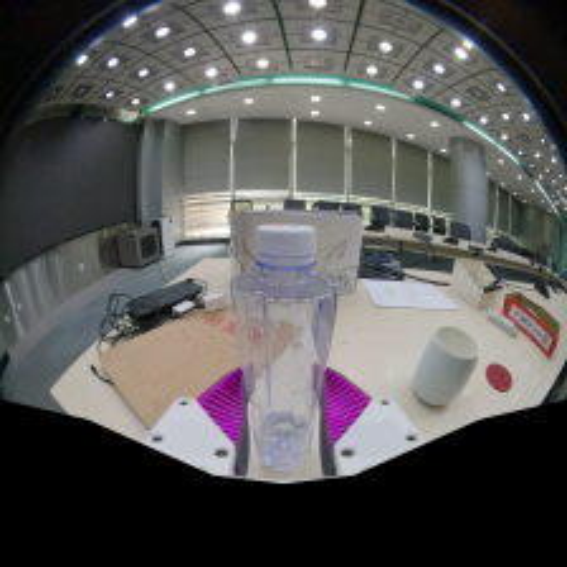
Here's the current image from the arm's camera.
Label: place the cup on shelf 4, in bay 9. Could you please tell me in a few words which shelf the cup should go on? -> Shelf 4
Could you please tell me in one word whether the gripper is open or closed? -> Open
Tell me how far into the scene the white cup @ 446,368 sits, measured from the camera. In m, please. -> 0.21m
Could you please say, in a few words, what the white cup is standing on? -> The table
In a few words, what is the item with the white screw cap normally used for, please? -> Holding drinks
How far back from the lens is pixel 269,206 in m? -> 4.89m
